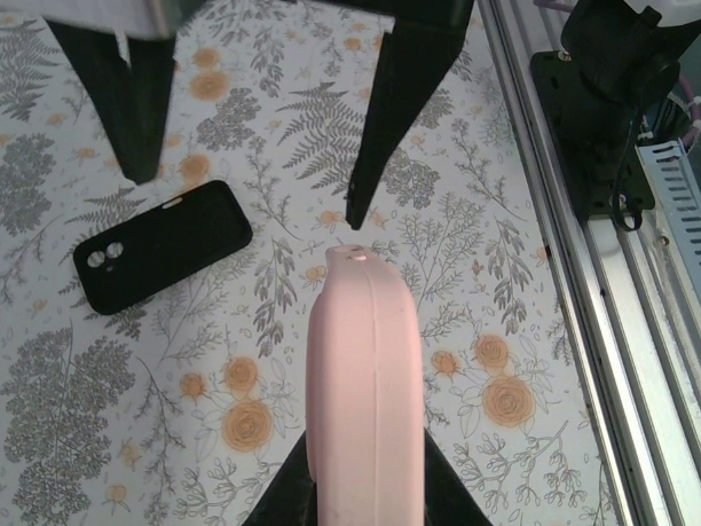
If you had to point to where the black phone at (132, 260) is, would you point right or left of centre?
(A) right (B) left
B
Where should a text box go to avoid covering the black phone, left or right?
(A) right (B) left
A
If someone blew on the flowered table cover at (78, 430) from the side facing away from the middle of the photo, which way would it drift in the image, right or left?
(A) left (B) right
B
